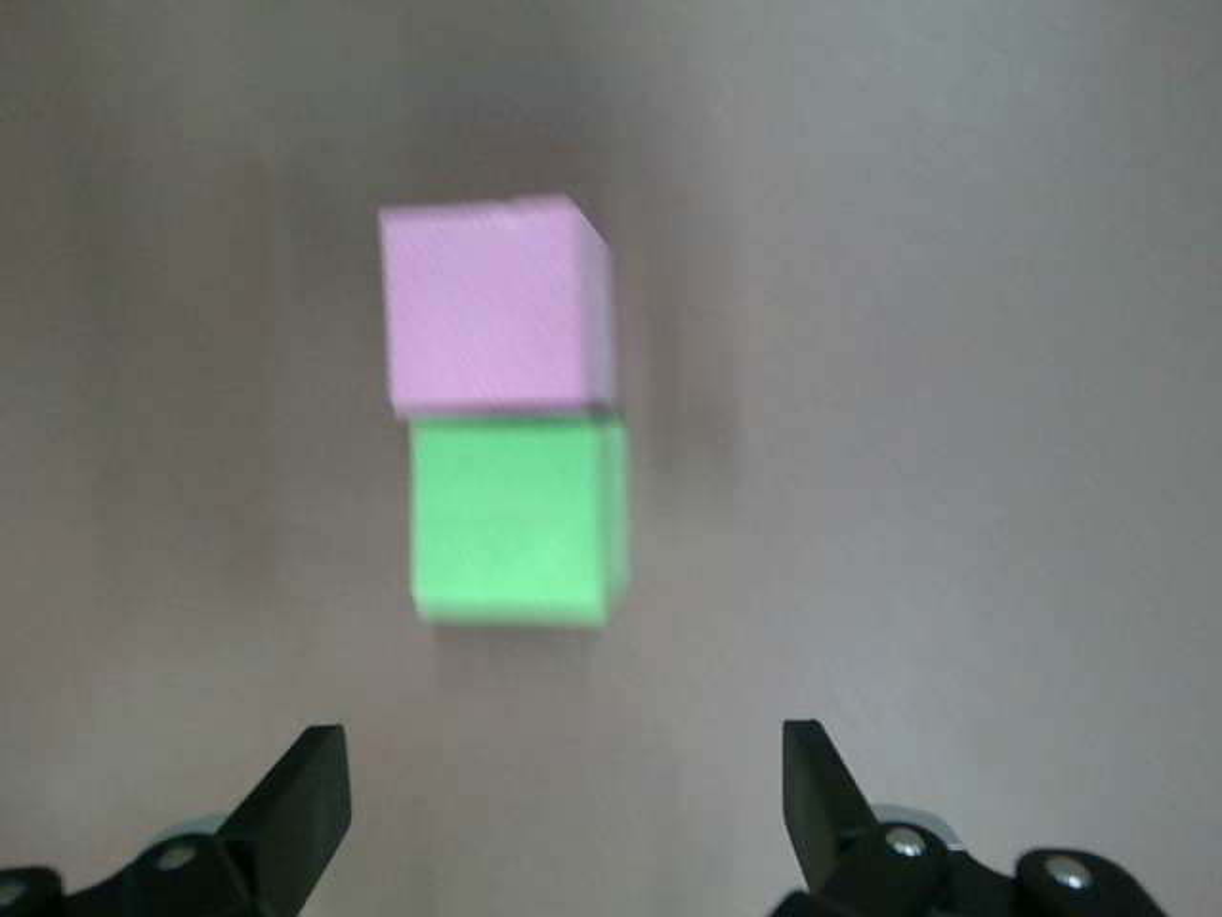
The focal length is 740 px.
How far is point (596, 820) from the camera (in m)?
0.294
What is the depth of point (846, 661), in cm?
27.6
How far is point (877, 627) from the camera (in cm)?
27.4
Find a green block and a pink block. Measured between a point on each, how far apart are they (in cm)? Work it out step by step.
Green block: at (520, 497), depth ≈ 22.8 cm
Pink block: at (499, 287), depth ≈ 22.0 cm
Gap in the image plane ≈ 6.3 cm
Depth gap = 22.8 - 22.0 = 0.8 cm
Total distance = √(gap in the image plane² + depth gap²) = √(6.3² + 0.8²) = 6.4 cm
